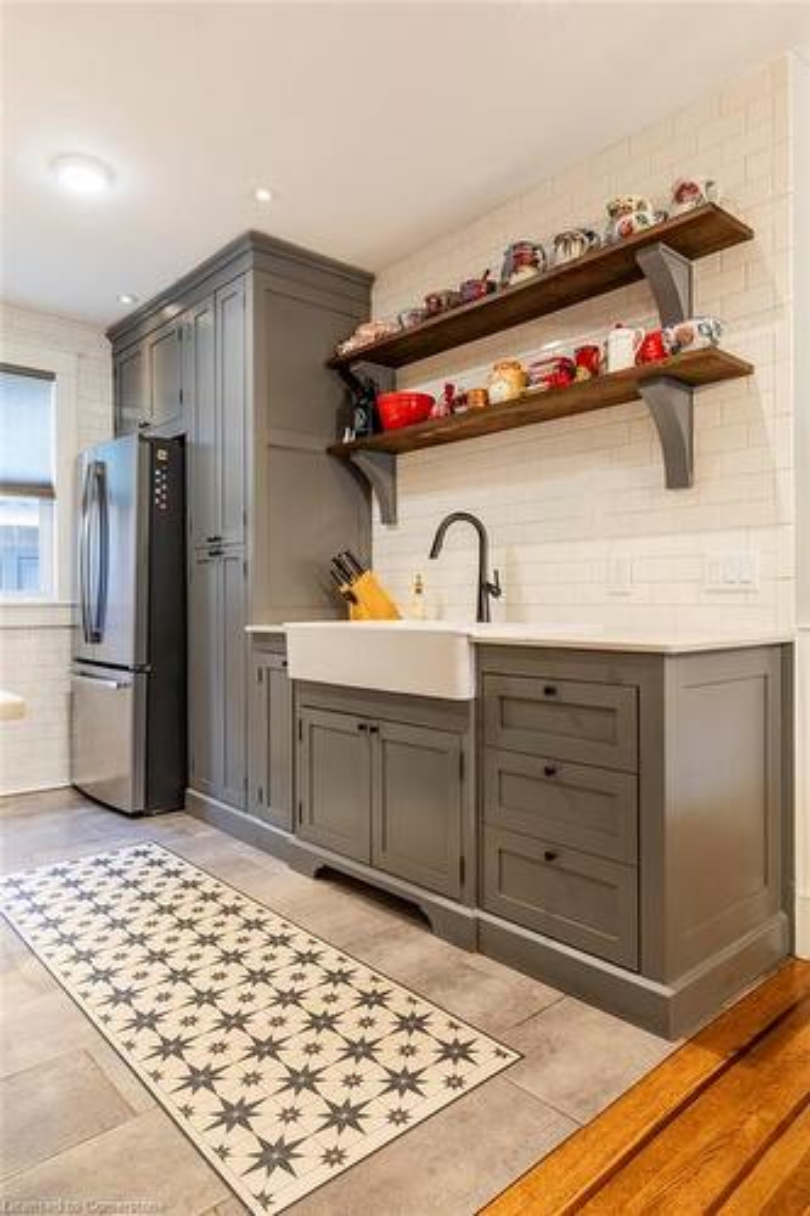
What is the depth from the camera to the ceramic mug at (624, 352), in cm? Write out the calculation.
Opposite edges: (620, 326), (620, 371)
Physical size across the line of sight ≈ 14.2 cm
Size in pixels = 371 - 326 = 45 px
Focal length ≈ 760 px
Distance = focal length × physical size / size in pixels = 760 × 14.2 / 45 = 239.8 cm
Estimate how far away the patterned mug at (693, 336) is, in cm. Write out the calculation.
Opposite edges: (664, 341), (722, 329)
Physical size across the line of sight ≈ 17.1 cm
Size in pixels = √((722 - 664)² + (341 - 329)²) = 59 px
Distance = focal length × physical size / size in pixels = 760 × 17.1 / 59 = 220.3 cm
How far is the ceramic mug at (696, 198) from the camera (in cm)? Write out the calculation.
Opposite edges: (669, 202), (718, 187)
Physical size across the line of sight ≈ 14.9 cm
Size in pixels = √((718 - 669)² + (202 - 187)²) = 51 px
Distance = focal length × physical size / size in pixels = 760 × 14.9 / 51 = 222.0 cm
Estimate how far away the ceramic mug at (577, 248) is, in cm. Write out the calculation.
Opposite edges: (551, 254), (598, 235)
Physical size across the line of sight ≈ 16.7 cm
Size in pixels = √((598 - 551)² + (254 - 235)²) = 51 px
Distance = focal length × physical size / size in pixels = 760 × 16.7 / 51 = 248.9 cm
